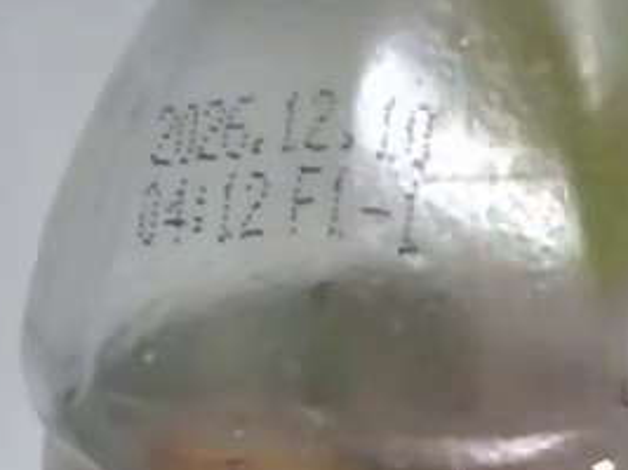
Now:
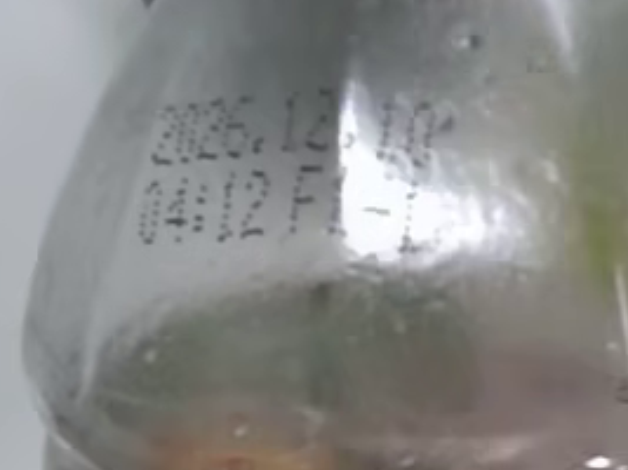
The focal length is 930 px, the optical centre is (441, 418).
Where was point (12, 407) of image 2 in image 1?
out of view
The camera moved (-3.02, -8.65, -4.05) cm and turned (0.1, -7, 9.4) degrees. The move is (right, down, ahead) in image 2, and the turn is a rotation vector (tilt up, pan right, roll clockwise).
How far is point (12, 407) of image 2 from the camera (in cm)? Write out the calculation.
Match in image 1: out of view, so can't triangulate
Depth by eye ≈ 43.2 cm
